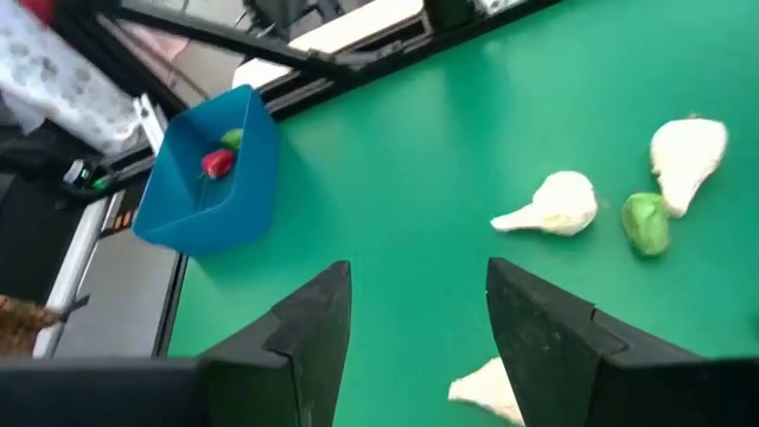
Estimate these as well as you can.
### Which one is closer to the fingertips here, the blue basket located at (202,215) or the garlic bulb located at (560,212)?
The garlic bulb

